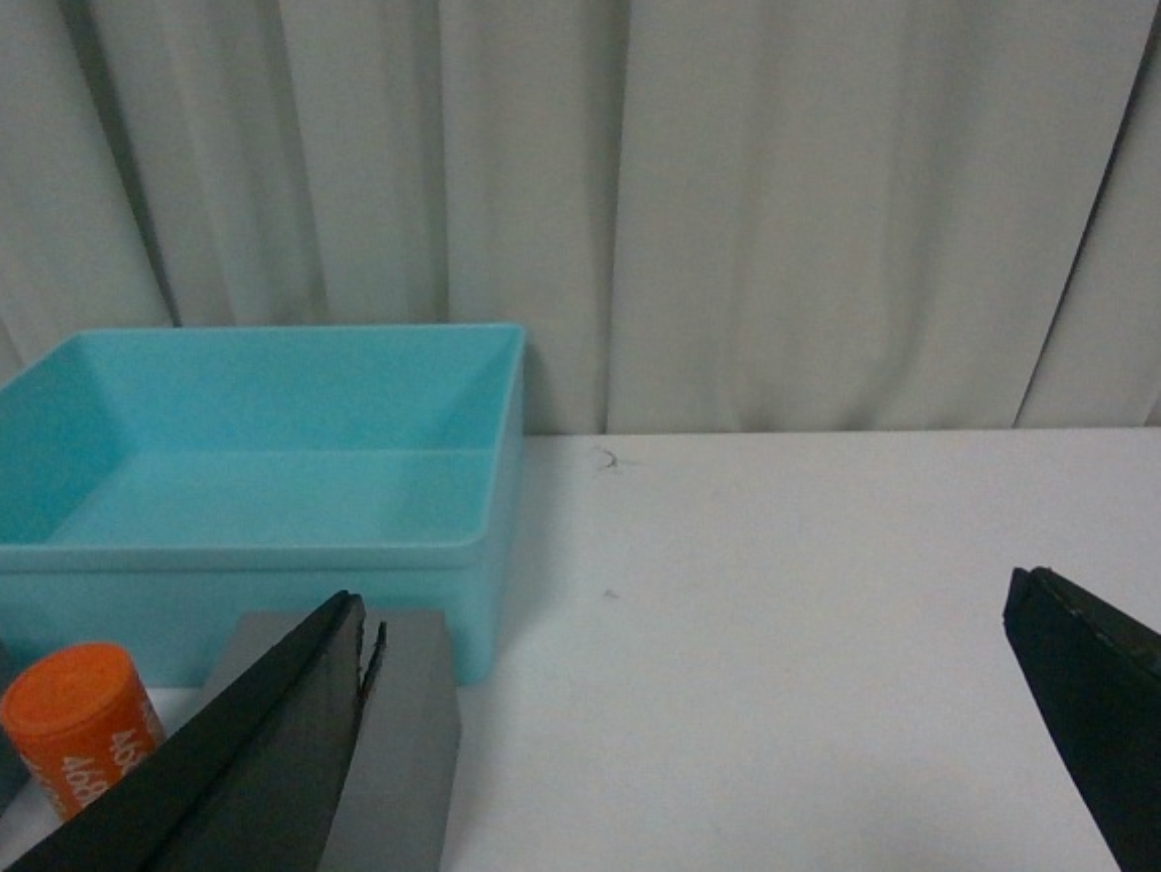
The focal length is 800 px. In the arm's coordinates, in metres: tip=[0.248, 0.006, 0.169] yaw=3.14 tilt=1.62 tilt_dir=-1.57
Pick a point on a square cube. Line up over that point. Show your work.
Square cube: pixel (407, 730)
Going straight down, the gripper lands: below the picture
Error right in the picture ≈ -0.078 m
Error up in the picture ≈ 0.130 m
Picture right, in the arm's axes = (cos(yaw), sin(yaw)) = (cos(3.14), sin(3.14)) = (-1.000, 0.002)
Picture up, in the arm's axes = (-sin(yaw), cos(yaw)) = (-0.002, -1.000)
Move = error right × picture right + error up × picture up = -0.078 × (-1.000, 0.002) + 0.130 × (-0.002, -1.000) = (0.078, -0.130) m
Goal = tip + move = (0.248, 0.006) + (0.078, -0.130) = (0.326, -0.124) m
Distance to move = √(0.078² + (-0.130)²) = 0.152 m
Already lined up (within 0.02 m)? 0.152 ≥ 0.02, so no
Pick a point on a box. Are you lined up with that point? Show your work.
Box: pixel (228, 601)
Going straight down, the gripper lands: below the picture
Error right in the picture ≈ -0.182 m
Error up in the picture ≈ 0.215 m
Picture right, in the arm's axes = (cos(yaw), sin(yaw)) = (cos(3.14), sin(3.14)) = (-1.000, 0.002)
Picture up, in the arm's axes = (-sin(yaw), cos(yaw)) = (-0.002, -1.000)
Move = error right × picture right + error up × picture up = -0.182 × (-1.000, 0.002) + 0.215 × (-0.002, -1.000) = (0.182, -0.215) m
Goal = tip + move = (0.248, 0.006) + (0.182, -0.215) = (0.430, -0.209) m
Distance to move = √(0.182² + (-0.215)²) = 0.282 m
Lined up (within 0.02 m)? 0.282 ≥ 0.02, so no
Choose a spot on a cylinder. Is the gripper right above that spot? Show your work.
Cylinder: pixel (81, 725)
Going straight down, the gripper lands: below the picture
Error right in the picture ≈ -0.207 m
Error up in the picture ≈ 0.137 m
Picture right, in the arm's axes = (cos(yaw), sin(yaw)) = (cos(3.14), sin(3.14)) = (-1.000, 0.002)
Picture up, in the arm's axes = (-sin(yaw), cos(yaw)) = (-0.002, -1.000)
Move = error right × picture right + error up × picture up = -0.207 × (-1.000, 0.002) + 0.137 × (-0.002, -1.000) = (0.207, -0.137) m
Goal = tip + move = (0.248, 0.006) + (0.207, -0.137) = (0.455, -0.131) m
Distance to move = √(0.207² + (-0.137)²) = 0.248 m
Lined up (within 0.02 m)? 0.248 ≥ 0.02, so no
